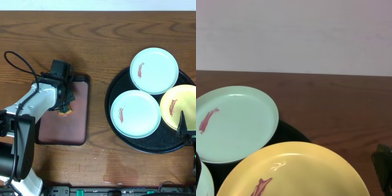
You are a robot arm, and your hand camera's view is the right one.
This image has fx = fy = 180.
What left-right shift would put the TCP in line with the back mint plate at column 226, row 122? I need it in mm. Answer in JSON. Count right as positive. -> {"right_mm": -107}
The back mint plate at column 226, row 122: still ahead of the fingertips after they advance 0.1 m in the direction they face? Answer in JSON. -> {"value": true}
